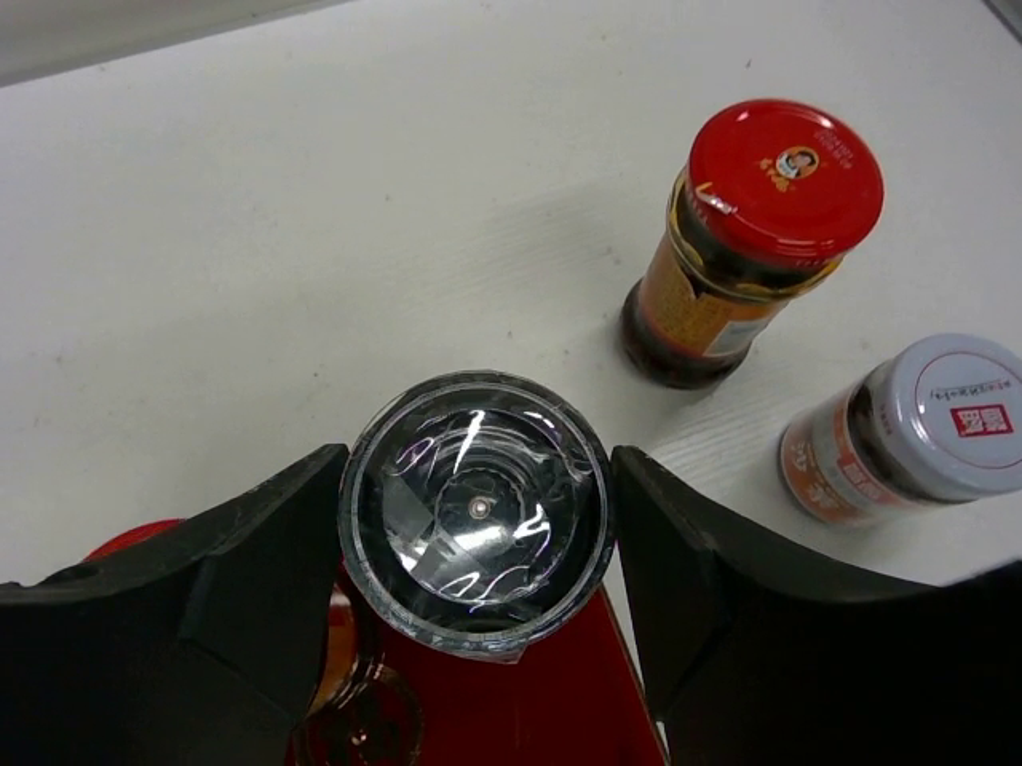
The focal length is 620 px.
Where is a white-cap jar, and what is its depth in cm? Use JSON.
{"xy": [923, 434], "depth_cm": 21.9}
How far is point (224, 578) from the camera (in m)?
0.082
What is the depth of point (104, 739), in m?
0.063
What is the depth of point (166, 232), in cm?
34.8
